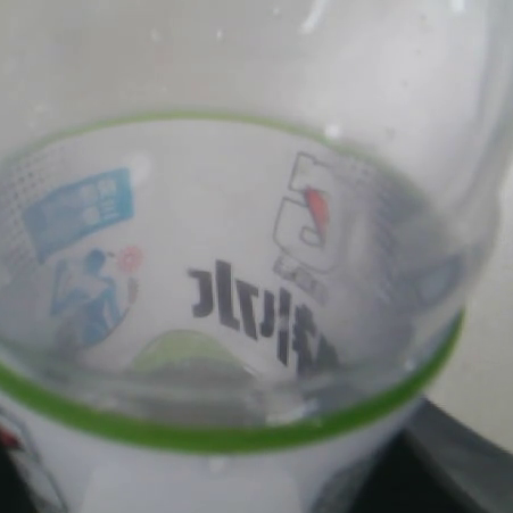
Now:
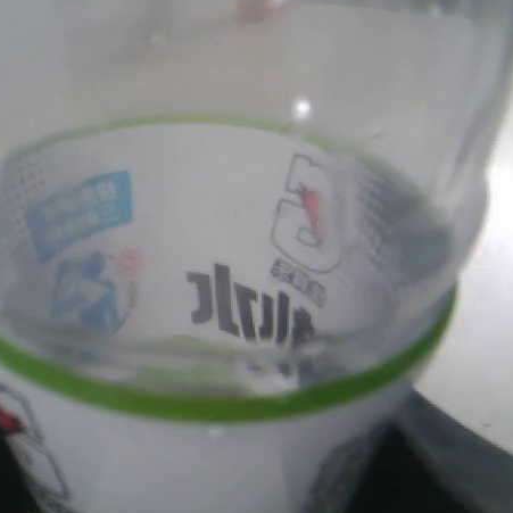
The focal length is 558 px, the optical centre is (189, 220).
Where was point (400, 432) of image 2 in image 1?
on the gripper
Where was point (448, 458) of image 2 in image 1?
on the gripper
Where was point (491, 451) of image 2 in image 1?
on the gripper
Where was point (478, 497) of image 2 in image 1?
on the gripper
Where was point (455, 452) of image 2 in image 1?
on the gripper
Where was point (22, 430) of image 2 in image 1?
on the gripper
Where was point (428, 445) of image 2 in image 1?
on the gripper
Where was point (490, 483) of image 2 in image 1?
on the gripper
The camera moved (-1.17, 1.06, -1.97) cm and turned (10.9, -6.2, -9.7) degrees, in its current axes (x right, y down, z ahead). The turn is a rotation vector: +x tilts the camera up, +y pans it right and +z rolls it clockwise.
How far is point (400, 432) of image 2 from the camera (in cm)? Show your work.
In image 1: it moves with the camera, so can't triangulate
Depth by eye ≈ 7.8 cm
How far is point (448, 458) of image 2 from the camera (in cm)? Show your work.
In image 1: it moves with the camera, so can't triangulate
Depth by eye ≈ 7.2 cm
